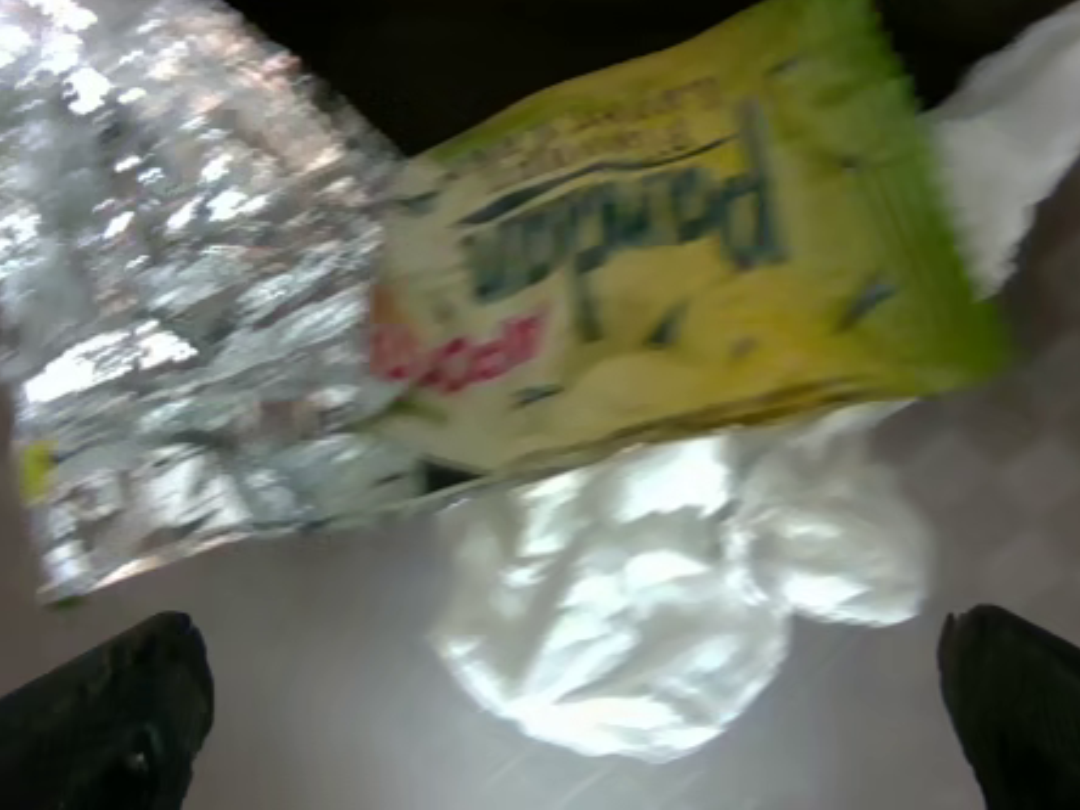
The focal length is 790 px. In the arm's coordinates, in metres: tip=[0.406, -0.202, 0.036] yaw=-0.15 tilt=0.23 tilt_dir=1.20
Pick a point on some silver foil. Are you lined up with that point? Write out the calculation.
Silver foil: pixel (144, 176)
Spot straight below the gripper: (559, 596)
Gap right in the picture ≈ -0.053 m
Gap up in the picture ≈ 0.056 m
Picture right, in the arm's axes = (cos(yaw), sin(yaw)) = (cos(-0.15), sin(-0.15)) = (0.989, -0.149)
Picture up, in the arm's axes = (-sin(yaw), cos(yaw)) = (0.149, 0.989)
Move = gap right × picture right + gap up × picture up = -0.053 × (0.989, -0.149) + 0.056 × (0.149, 0.989) = (-0.044, 0.063) m
Goal = tip + move = (0.406, -0.202) + (-0.044, 0.063) = (0.362, -0.139) m
Distance to move = √((-0.044)² + 0.063²) = 0.077 m
Lined up (within 0.02 m)? 0.077 ≥ 0.02, so no
